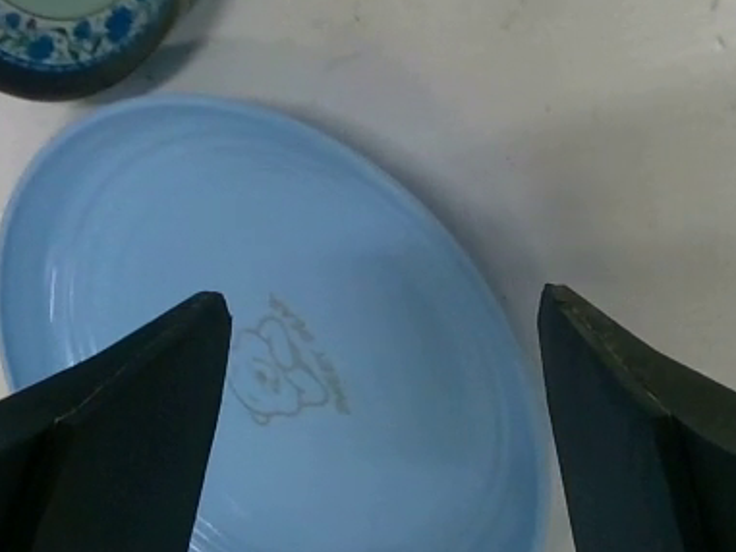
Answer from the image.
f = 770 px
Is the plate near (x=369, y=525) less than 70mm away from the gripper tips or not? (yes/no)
No.
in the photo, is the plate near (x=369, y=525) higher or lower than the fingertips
Lower.
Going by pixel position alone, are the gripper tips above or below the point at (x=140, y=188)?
Below.
